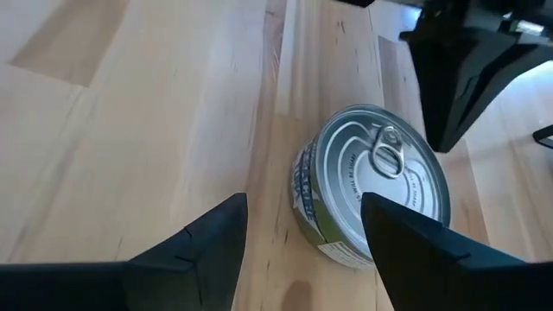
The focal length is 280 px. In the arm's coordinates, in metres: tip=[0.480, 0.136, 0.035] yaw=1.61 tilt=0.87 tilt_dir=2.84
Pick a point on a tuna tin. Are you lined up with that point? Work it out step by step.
Tuna tin: at (374, 182)
Where the gripper would land if lowered straight down: (273, 223)
Error right in the picture: about 0.045 m
Error up in the picture: about 0.018 m
Picture right, in the arm's axes = (cos(yaw), sin(yaw)) = (cos(1.61), sin(1.61)) = (-0.039, 0.999)
Picture up, in the arm's axes = (-sin(yaw), cos(yaw)) = (-0.999, -0.039)
Move = error right * picture right + error up * picture up = 0.045 * (-0.039, 0.999) + 0.018 * (-0.999, -0.039) = (-0.020, 0.044) m
Target = tip + move = (0.480, 0.136) + (-0.020, 0.044) = (0.460, 0.180) m
Distance to move = sqrt((-0.020)^2 + 0.044^2) = 0.048 m
Lined up (within 0.02 m)? 0.048 >= 0.02, so no
